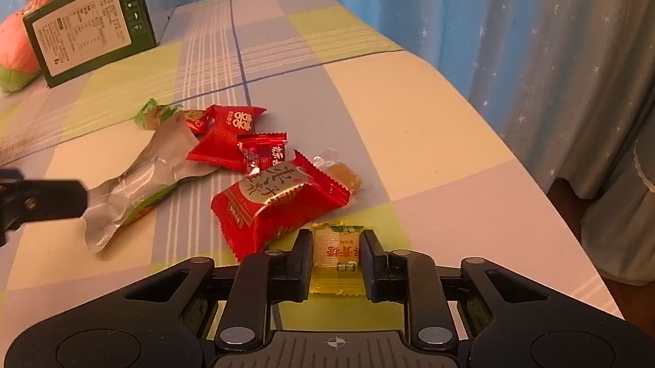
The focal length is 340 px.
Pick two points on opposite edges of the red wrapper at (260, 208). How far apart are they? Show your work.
Real span ≈ 6.4 cm
Edge pixels: (222, 229), (325, 175)
Apparent span = √((325 - 222)² + (229 - 175)²) = 116 px
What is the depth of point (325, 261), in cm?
12.9
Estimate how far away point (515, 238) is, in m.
0.170
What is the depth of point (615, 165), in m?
0.901
